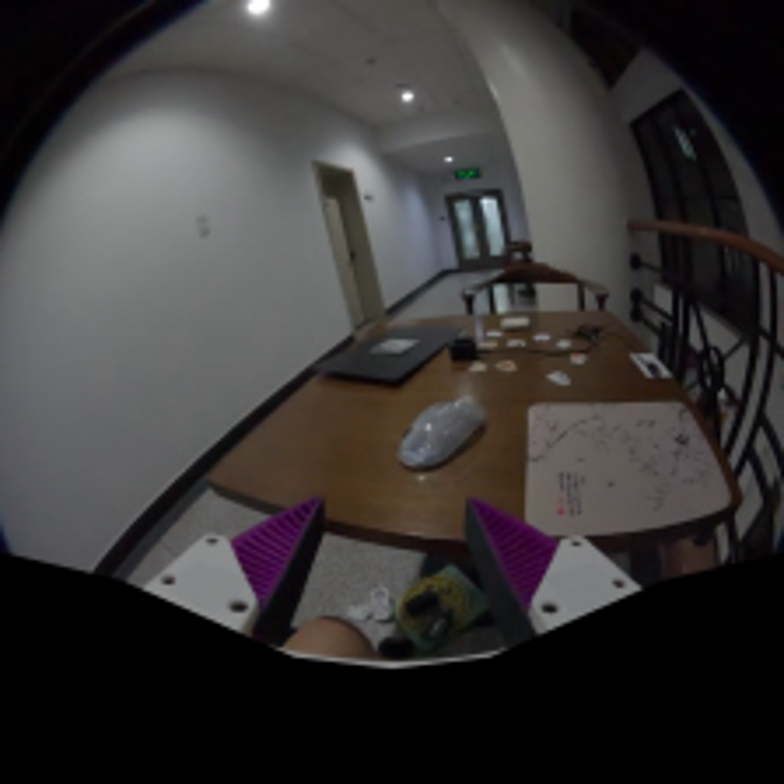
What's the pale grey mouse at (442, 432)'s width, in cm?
4.3 centimeters

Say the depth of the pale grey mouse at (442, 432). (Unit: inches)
9.8 inches

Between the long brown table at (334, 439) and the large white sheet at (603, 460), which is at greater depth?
the long brown table

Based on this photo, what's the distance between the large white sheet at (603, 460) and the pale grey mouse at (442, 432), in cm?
13.6 centimeters

